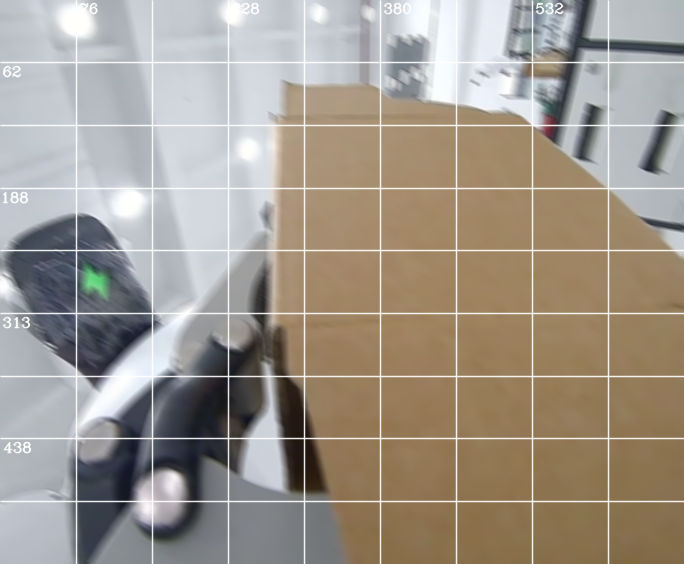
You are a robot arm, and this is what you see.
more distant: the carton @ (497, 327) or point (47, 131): point (47, 131)
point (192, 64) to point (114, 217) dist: 6 ft
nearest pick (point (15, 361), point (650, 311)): point (650, 311)
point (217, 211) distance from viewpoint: 15 ft
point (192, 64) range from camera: 13 ft
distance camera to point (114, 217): 13 ft
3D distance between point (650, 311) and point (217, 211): 16 ft
